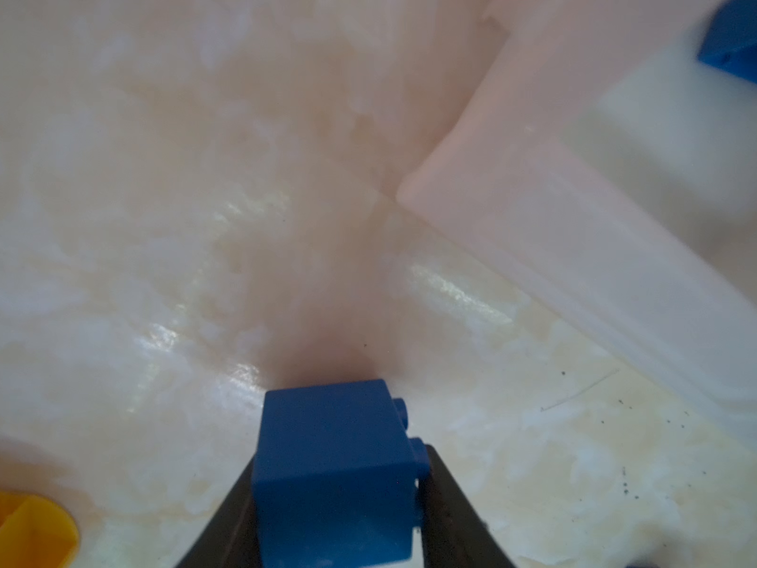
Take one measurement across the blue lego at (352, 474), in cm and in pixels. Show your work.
Actual span: about 4.2 cm
Opposite edges: (251, 485), (429, 467)
Apparent span = sqrt((429 - 251)^2 + (485 - 467)^2) = 179 px
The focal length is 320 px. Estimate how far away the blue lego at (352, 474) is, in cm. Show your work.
Distance from the camera = focal length * actual span / apparent span = 320 * 4.2 / 179 = 7.5 cm
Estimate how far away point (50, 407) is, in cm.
10.8
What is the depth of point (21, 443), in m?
0.111
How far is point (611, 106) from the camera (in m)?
0.094
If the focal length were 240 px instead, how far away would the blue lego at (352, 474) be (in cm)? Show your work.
Distance from the camera = focal length * actual span / apparent span = 240 * 4.2 / 179 = 5.6 cm
